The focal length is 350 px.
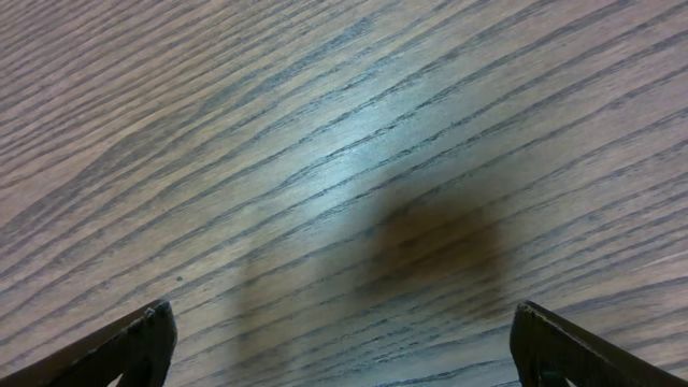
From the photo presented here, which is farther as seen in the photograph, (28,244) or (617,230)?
(28,244)

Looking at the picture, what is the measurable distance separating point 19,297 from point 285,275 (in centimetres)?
12.1

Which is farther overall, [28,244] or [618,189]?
[28,244]

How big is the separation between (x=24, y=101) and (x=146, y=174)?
0.219 ft

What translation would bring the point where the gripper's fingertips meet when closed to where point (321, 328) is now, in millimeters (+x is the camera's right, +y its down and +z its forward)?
(-7, 16, 36)

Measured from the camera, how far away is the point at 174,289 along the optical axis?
5.50 inches

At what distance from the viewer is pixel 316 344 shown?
13.1 cm

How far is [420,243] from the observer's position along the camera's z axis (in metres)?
0.125

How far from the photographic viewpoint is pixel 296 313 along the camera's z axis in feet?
0.434

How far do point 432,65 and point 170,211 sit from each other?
0.115m

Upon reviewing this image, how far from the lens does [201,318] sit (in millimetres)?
138

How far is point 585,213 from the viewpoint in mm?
117

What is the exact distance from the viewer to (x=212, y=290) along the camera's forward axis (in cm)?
13.7

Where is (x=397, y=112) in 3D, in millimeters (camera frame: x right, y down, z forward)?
(20, -29, 126)

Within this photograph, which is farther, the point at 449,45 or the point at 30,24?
the point at 30,24

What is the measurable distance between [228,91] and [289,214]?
0.054 m

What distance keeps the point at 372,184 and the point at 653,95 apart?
0.317 ft

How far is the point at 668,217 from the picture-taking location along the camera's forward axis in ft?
0.371

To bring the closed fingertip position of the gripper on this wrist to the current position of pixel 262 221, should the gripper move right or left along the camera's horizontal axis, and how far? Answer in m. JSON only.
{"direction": "left", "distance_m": 0.030}

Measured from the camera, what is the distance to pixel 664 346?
114mm

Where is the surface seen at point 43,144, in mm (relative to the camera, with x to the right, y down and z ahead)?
(-128, -20, 148)

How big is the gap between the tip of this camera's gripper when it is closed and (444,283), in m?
0.047

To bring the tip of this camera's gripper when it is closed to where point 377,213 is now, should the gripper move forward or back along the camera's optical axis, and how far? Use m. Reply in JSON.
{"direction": "forward", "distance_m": 0.033}

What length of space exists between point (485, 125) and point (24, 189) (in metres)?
0.191

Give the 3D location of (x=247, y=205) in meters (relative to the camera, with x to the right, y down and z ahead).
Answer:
(-0.036, 0.005, 0.135)
